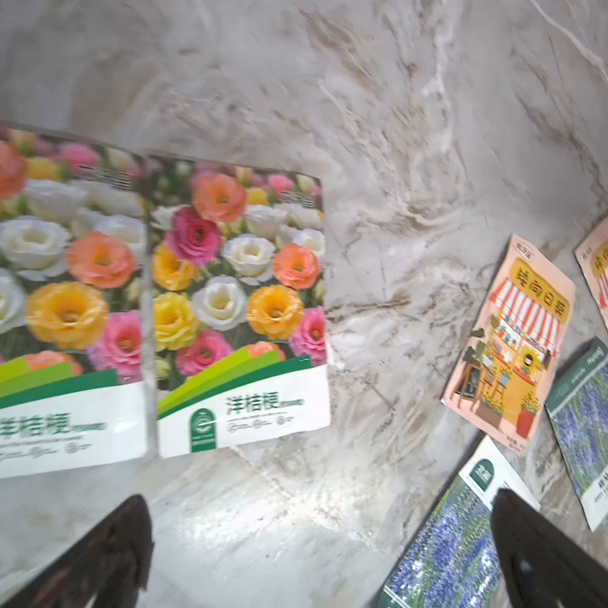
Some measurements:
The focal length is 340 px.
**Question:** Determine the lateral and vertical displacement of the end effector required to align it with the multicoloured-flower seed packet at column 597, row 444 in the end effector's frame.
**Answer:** Move the gripper 0.302 metres to the right and 0.198 metres down.

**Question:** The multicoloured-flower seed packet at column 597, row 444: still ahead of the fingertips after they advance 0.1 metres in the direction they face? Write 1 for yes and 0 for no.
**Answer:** 1

